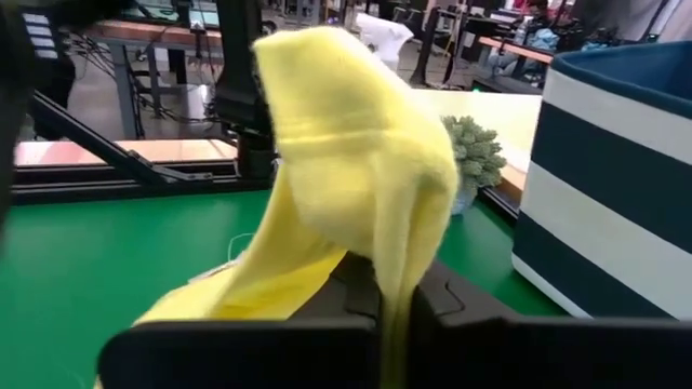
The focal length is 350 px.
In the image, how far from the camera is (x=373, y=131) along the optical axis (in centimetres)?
8.1

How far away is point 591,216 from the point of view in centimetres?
32.0

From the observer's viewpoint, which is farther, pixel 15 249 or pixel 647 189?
pixel 15 249

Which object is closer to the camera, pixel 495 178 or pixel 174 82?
pixel 495 178

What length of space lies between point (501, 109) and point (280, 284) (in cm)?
109.4

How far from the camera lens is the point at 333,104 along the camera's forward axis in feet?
0.272

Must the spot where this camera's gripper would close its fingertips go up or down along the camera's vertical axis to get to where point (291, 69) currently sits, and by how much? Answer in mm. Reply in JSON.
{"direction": "up", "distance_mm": 48}

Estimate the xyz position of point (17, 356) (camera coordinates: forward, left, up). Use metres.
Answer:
(0.277, 0.259, -0.130)

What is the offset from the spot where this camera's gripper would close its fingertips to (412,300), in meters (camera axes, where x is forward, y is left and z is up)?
(-0.035, -0.004, -0.005)

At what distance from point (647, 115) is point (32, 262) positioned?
0.563m

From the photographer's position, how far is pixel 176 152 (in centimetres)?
57.2

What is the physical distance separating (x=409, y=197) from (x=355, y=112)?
0.023 metres

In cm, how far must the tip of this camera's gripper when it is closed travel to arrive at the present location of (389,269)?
3.1

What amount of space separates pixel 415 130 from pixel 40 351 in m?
0.361

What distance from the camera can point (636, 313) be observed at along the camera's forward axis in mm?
314

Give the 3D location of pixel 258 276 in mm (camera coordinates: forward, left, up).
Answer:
(106, 26, -25)

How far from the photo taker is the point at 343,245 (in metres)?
0.088

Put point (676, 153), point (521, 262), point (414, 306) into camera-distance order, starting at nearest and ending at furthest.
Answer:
point (414, 306)
point (676, 153)
point (521, 262)

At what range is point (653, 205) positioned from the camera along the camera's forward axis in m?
0.268

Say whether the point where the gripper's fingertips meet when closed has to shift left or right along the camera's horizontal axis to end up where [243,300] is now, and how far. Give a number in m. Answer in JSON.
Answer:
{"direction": "left", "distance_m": 0.042}

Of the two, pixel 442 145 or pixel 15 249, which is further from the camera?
pixel 15 249

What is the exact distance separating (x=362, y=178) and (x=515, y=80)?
398.8 centimetres

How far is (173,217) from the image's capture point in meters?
0.449

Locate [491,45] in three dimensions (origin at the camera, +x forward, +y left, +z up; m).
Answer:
(3.545, -1.497, 1.487)

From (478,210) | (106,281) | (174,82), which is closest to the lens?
(106,281)

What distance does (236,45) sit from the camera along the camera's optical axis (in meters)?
0.414

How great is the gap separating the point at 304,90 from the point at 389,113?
0.072ft
